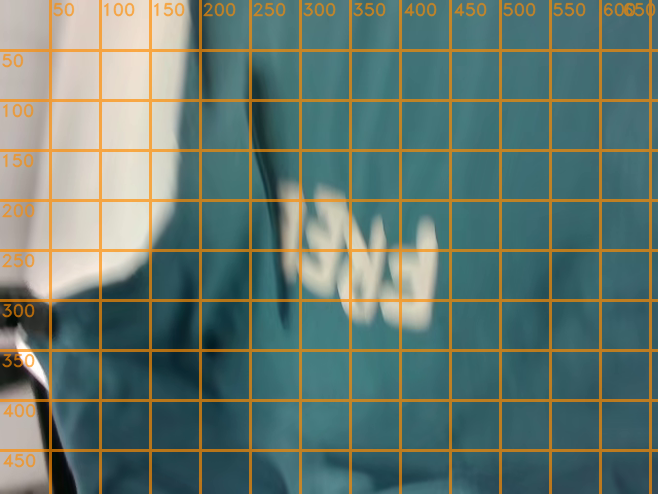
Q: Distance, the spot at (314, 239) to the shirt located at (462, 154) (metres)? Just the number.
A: 0.112
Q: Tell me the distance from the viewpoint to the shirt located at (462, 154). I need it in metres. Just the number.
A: 0.299
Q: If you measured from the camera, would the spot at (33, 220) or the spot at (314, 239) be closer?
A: spot at (314, 239)
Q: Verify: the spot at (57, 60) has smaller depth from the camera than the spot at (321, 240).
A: no
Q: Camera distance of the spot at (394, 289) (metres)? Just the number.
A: 0.322
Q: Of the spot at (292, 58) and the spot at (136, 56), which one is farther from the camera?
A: spot at (136, 56)
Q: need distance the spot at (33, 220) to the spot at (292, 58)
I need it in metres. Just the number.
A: 0.568
